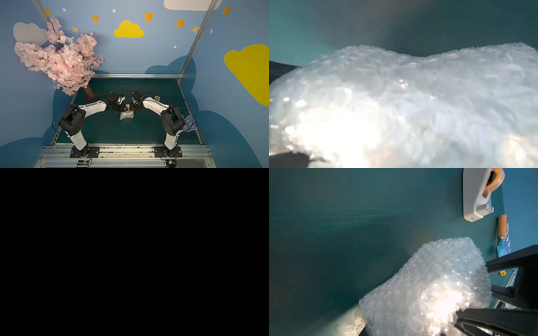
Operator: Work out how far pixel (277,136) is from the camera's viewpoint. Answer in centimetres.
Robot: 10.3 cm
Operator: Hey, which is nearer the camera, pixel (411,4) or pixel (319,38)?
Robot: pixel (411,4)
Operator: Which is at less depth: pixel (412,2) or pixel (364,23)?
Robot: pixel (412,2)
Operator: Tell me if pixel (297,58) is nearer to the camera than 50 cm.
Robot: yes
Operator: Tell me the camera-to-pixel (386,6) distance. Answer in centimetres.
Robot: 16.0 cm
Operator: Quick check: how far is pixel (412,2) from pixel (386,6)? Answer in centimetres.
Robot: 2.1 cm
